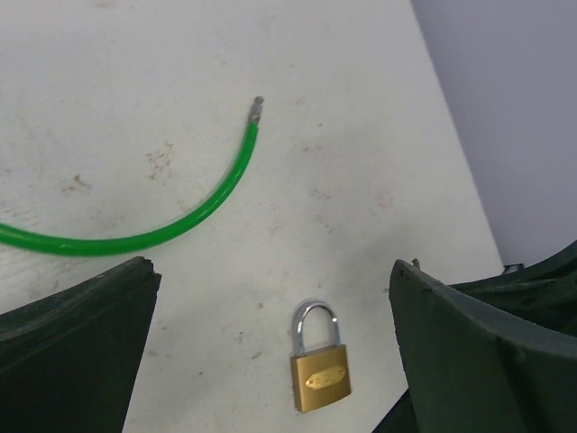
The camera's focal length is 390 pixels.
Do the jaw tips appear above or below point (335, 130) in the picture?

The jaw tips appear below point (335, 130) in the picture.

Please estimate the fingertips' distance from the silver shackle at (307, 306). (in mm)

Around 258 millimeters, I'd say.

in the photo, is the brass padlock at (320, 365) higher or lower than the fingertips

The brass padlock at (320, 365) is lower in the photo.

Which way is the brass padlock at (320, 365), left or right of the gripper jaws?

Right, judging by the image.

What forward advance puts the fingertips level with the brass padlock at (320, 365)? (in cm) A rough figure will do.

5 centimeters in the pointing direction.

